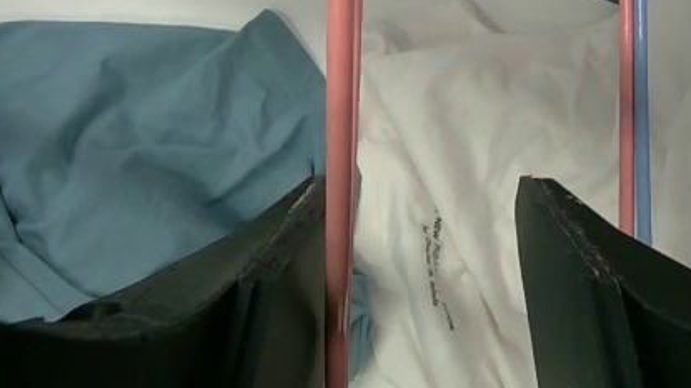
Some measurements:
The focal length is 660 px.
Measured left/right from the fingertips, the white garment located at 468,152 sits twenty-seven millimetres right.
